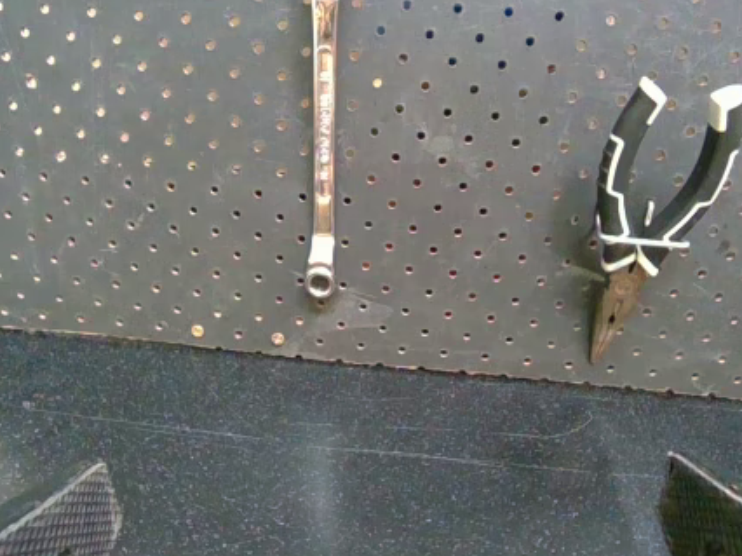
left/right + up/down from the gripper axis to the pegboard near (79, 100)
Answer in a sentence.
The alignment correction needed for the pegboard near (79, 100) in the end effector's frame is 0.184 m left and 0.025 m up.
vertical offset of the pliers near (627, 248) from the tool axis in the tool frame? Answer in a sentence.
The TCP, moving up or down in the tool frame to center on the pliers near (627, 248), needs to go 0.038 m down.
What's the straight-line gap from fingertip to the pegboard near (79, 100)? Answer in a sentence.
Measured at the fingertips, my distance to the pegboard near (79, 100) is 0.310 m.
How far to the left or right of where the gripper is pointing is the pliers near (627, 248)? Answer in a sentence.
With respect to the gripper tips, the lateral displacement of the pliers near (627, 248) is 0.116 m right.
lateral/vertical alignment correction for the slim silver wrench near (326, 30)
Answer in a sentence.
To center the slim silver wrench near (326, 30) on the tool axis, the gripper moves 0.040 m left and 0.061 m up.
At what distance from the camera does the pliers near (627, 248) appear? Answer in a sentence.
Judging by eye, the pliers near (627, 248) are 0.288 m from the camera.
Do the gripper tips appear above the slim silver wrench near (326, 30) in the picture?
No.
